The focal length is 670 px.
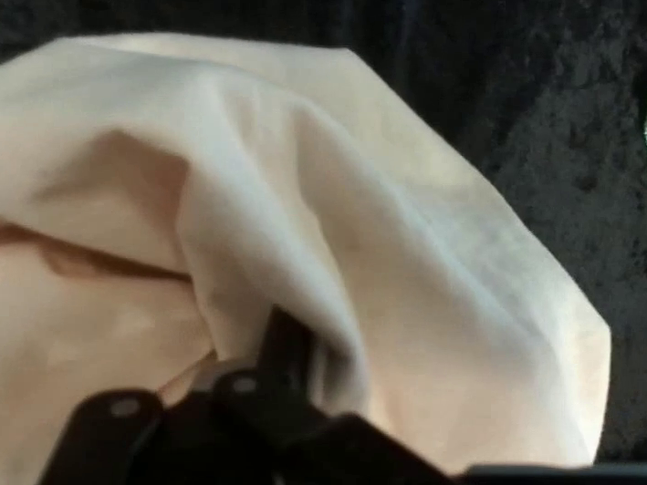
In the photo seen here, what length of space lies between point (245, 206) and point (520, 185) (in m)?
0.145

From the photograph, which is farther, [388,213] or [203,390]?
[388,213]

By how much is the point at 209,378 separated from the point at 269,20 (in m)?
0.115

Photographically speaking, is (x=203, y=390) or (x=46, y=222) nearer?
(x=203, y=390)

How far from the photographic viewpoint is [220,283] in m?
0.143

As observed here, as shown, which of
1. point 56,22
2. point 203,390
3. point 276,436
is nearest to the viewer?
point 276,436

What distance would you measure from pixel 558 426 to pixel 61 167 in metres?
0.126

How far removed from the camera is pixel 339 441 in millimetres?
93

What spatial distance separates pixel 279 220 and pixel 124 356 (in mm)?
46

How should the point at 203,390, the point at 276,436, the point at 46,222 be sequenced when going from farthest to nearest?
the point at 46,222 → the point at 203,390 → the point at 276,436

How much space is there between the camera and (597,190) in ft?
0.860

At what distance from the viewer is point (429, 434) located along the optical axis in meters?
0.160

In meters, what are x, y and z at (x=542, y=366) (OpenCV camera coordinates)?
(0.053, 0.030, 0.159)

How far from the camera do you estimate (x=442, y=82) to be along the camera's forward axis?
224mm

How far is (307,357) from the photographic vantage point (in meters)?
0.141

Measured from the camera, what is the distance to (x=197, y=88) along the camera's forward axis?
13.7 centimetres

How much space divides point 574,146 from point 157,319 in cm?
17.6

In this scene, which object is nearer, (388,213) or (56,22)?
(388,213)

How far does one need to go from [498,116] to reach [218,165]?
0.136 m

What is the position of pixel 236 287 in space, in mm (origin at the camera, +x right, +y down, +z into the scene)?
(-18, 9, 142)

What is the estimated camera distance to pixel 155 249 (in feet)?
0.490

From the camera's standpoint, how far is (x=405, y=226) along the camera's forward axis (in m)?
0.155

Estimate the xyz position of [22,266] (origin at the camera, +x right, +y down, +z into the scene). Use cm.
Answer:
(-6.5, 0.5, 14.9)
